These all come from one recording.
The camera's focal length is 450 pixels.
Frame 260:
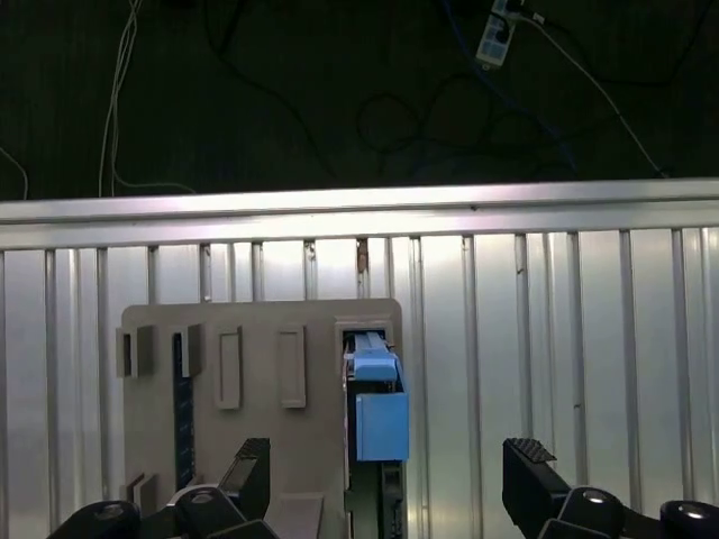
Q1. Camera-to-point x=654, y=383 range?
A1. 334 millimetres

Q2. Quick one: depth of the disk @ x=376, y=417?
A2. 175 millimetres

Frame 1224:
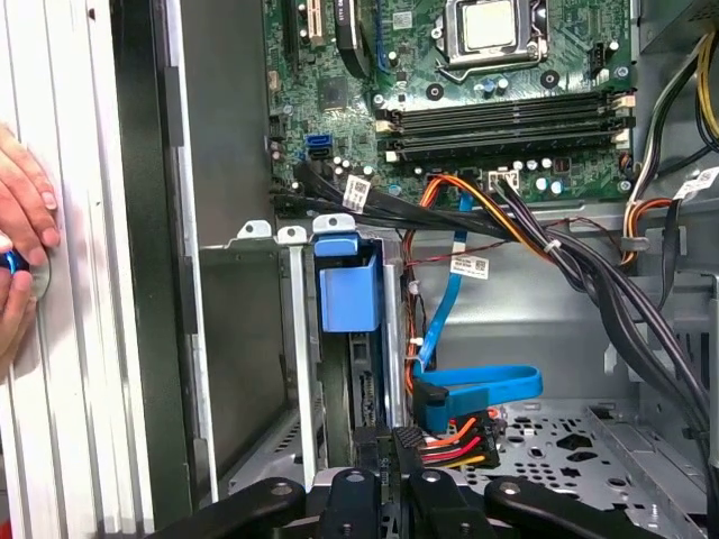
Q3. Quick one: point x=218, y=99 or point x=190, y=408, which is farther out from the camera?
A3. Point x=218, y=99

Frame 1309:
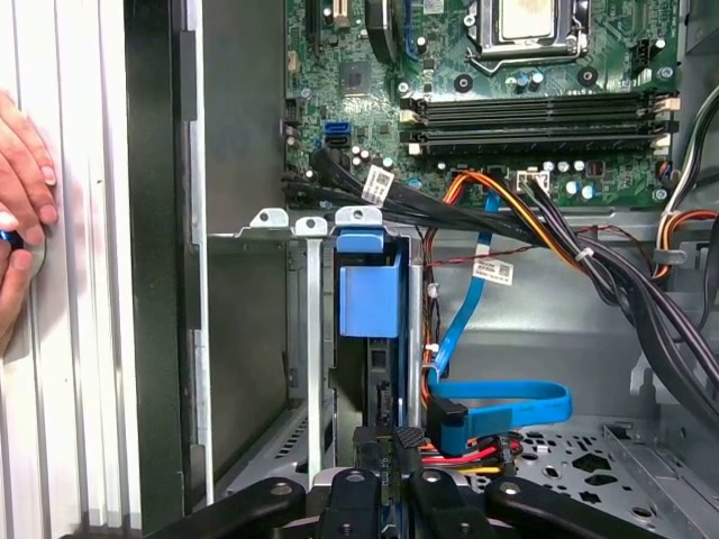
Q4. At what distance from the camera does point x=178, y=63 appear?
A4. 158 millimetres

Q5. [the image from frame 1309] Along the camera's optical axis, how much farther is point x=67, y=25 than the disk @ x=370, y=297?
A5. 193 millimetres

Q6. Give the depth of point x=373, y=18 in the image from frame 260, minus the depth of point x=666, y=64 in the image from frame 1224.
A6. 893 millimetres

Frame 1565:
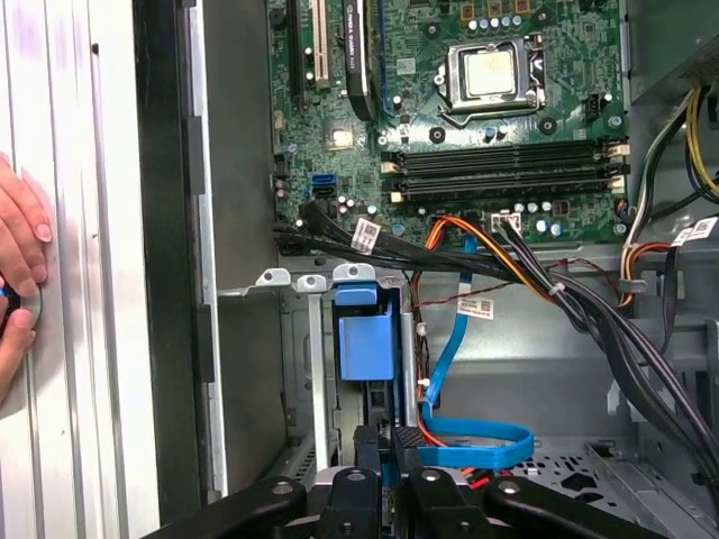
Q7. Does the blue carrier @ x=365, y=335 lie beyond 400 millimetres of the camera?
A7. No

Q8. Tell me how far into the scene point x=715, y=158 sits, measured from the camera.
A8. 300 millimetres

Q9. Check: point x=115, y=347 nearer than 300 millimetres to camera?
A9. No

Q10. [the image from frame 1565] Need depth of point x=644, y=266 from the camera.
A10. 274 millimetres

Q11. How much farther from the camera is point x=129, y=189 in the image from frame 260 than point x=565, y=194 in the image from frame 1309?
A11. 912 millimetres

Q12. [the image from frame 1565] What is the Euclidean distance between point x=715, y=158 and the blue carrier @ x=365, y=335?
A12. 287 millimetres

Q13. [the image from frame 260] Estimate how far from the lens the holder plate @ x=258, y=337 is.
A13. 327 millimetres

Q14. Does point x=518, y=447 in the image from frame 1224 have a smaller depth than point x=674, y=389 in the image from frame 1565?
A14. No

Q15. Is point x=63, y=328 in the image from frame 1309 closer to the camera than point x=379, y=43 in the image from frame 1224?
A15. No

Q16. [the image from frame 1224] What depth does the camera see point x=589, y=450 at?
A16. 262 millimetres

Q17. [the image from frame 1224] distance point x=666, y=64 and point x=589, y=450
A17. 252 millimetres

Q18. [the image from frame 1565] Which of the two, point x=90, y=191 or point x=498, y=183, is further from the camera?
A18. Point x=90, y=191

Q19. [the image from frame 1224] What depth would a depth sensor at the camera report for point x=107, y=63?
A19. 373 millimetres

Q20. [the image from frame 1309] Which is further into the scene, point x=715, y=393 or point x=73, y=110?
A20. Point x=73, y=110

